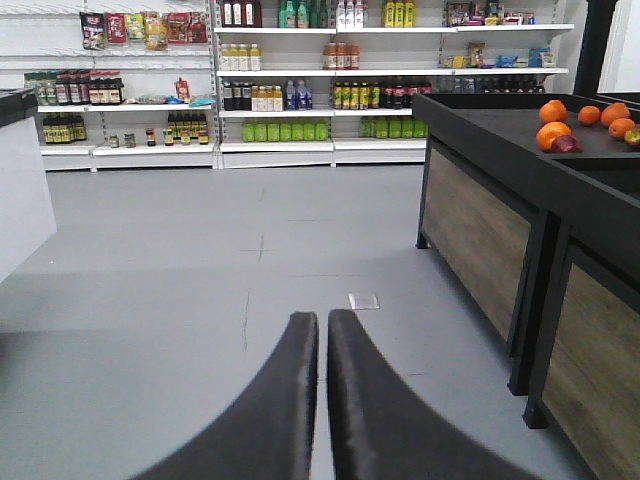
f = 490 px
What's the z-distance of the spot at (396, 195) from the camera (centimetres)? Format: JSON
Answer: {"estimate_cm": 336}
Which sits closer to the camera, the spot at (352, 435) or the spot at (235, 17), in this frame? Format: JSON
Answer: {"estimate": "spot at (352, 435)"}
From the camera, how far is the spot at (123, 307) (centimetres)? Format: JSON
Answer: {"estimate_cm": 201}
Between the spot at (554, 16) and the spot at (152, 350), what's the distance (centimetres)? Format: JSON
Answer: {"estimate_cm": 410}
